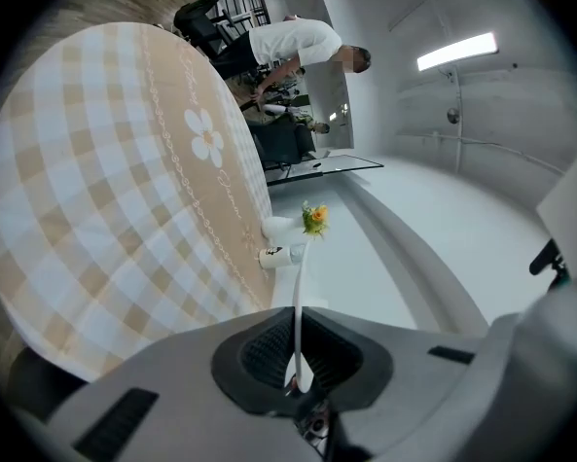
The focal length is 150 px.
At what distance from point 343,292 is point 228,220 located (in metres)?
0.554

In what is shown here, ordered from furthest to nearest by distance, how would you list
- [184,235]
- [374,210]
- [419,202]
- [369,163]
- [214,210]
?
1. [369,163]
2. [374,210]
3. [419,202]
4. [214,210]
5. [184,235]

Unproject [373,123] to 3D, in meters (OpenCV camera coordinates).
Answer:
(1.525, -1.974, 2.073)

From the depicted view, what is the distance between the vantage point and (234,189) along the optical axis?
472 millimetres

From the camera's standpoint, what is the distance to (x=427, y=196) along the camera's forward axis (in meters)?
0.807

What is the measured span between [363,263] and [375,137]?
2732mm

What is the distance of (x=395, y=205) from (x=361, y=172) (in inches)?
36.33

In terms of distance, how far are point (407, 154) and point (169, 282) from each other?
3.287m

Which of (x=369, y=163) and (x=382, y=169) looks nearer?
(x=369, y=163)

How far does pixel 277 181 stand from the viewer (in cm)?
119.3

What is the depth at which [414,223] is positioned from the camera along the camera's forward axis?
617 millimetres

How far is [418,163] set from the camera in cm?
159.0

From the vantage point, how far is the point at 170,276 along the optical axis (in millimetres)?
199

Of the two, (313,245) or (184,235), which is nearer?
(184,235)

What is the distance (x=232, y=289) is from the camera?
364 millimetres

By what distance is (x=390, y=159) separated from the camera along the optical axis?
197.8 cm

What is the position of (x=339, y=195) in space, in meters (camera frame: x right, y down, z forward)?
(0.538, -0.375, 1.491)

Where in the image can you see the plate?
[298, 305]
